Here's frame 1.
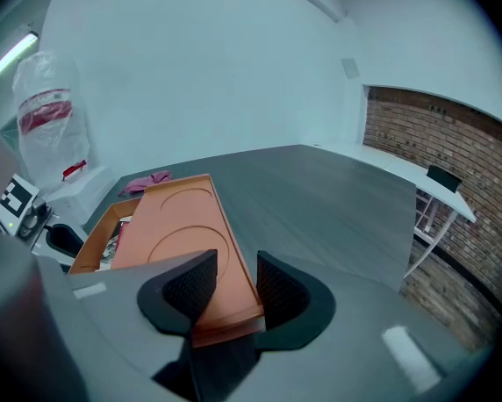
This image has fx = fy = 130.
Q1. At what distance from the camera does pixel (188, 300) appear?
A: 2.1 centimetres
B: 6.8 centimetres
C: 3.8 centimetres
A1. B

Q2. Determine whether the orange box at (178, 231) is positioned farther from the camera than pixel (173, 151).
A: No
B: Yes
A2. A

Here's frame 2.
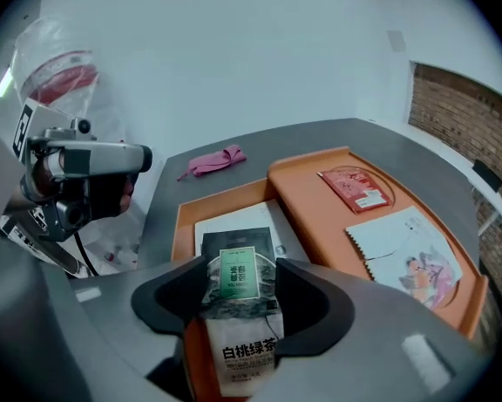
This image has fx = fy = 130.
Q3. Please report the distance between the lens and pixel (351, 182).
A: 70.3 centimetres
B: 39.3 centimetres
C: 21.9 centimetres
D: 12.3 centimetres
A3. D

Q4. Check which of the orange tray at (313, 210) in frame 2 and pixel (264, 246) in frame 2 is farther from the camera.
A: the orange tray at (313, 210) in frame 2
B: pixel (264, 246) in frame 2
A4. B

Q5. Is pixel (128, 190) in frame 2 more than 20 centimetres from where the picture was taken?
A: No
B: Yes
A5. A

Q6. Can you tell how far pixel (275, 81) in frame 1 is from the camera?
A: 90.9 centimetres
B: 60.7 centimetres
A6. B

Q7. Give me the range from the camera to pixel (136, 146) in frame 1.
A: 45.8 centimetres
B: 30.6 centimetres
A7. A

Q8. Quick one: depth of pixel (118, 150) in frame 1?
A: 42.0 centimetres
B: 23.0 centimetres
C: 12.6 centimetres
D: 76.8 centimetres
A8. A

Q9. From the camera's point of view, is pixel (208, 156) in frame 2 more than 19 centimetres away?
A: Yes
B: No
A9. A

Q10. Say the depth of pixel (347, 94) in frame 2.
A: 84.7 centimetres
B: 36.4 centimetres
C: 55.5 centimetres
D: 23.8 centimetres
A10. C

